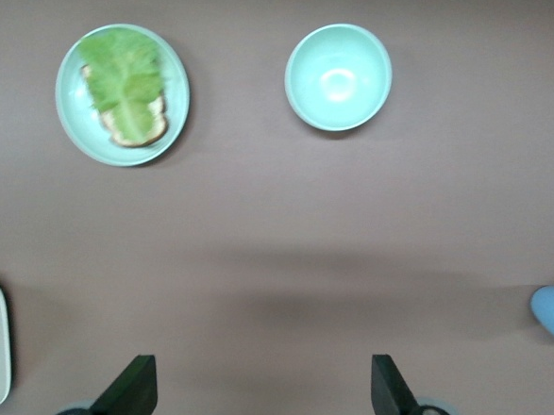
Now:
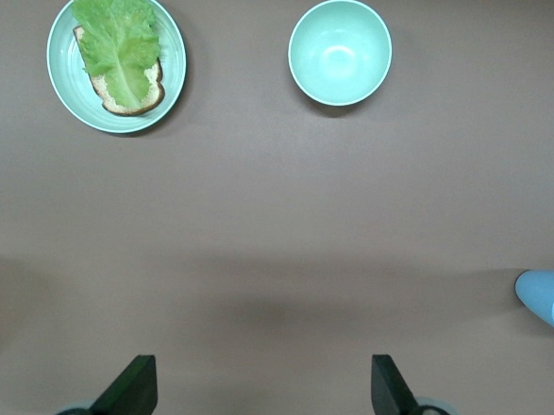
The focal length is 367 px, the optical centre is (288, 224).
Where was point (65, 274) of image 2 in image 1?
[82, 302]
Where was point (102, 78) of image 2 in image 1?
[109, 113]
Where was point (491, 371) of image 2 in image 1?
[509, 389]
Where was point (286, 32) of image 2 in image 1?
[285, 58]
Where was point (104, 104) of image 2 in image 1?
[112, 138]
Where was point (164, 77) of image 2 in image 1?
[169, 108]
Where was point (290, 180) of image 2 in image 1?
[295, 204]
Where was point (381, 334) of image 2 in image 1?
[393, 353]
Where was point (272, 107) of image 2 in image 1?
[274, 132]
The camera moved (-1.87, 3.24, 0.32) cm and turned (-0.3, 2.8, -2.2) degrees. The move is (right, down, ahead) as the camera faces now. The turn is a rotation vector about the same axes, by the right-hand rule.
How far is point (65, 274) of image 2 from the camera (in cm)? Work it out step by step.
Same point in image 1: (82, 302)
Lens distortion: small
With the camera's turn undone = (82, 302) rotated by (0.3, -2.8, 2.2) degrees = (55, 294)
Shift in y = 294 - 274 = 20 px
Pixels from centre = 294 - 224 = 70 px
Depth = (focal length × move down - pixels from centre × move ahead) / shift = (367 × 3.24 - 70 × 0.32) / 20 = (1189.08 - 22.4) / 20 = 1166.68 / 20 = 58.3 cm
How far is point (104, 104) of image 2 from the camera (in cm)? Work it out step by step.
Same point in image 1: (112, 138)
Lens distortion: small
With the camera's turn undone = (112, 138) rotated by (0.3, -2.8, 2.2) degrees = (93, 127)
Shift in y = 127 - 104 = 23 px
Pixels from centre = 127 - 224 = -97 px
Depth = (focal length × move down - pixels from centre × move ahead) / shift = (367 × 3.24 - (-97) × 0.32) / 23 = (1189.08 - (-31.04)) / 23 = 1220.12 / 23 = 53.0 cm
